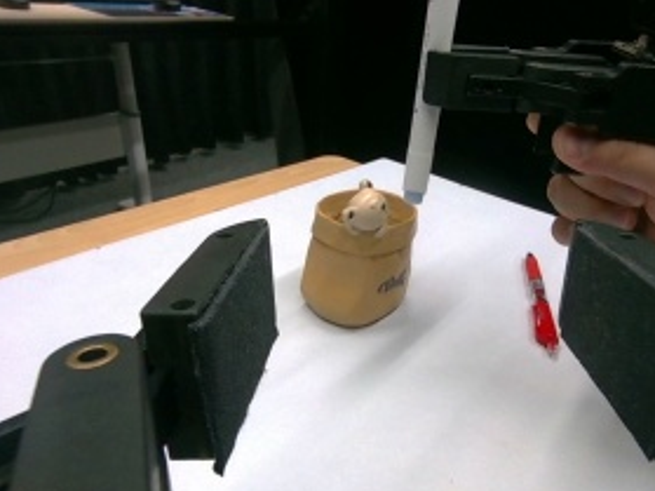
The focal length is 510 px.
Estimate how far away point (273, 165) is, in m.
2.524
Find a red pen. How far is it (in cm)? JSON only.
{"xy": [538, 304], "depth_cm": 40.3}
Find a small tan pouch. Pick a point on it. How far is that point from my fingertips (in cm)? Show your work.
Where the fingertips would meet: pixel (427, 289), depth ≈ 11.2 cm
Small tan pouch: pixel (358, 271), depth ≈ 34.9 cm
Forward = object depth − fingertip depth = 34.9 − 11.2 = 23.7 cm
Right of the fingertips ≈ -2.6 cm
Down from the fingertips ≈ -0.8 cm
Total distance = √(forward² + right² + down²) = √(23.7² + (-2.6)² + (-0.8)²) = 23.9 cm
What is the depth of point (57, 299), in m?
0.372
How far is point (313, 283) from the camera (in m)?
0.367
